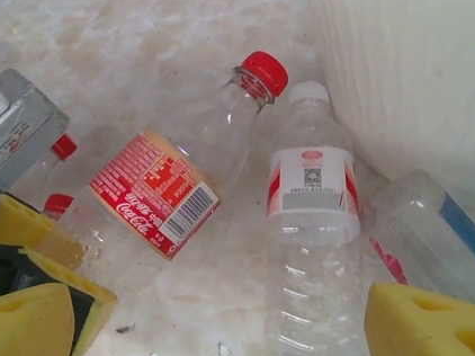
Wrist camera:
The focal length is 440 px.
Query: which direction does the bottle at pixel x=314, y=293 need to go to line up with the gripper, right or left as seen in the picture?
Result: left
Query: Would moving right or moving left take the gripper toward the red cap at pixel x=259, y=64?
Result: right
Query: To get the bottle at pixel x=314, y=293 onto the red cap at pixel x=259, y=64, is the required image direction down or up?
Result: up
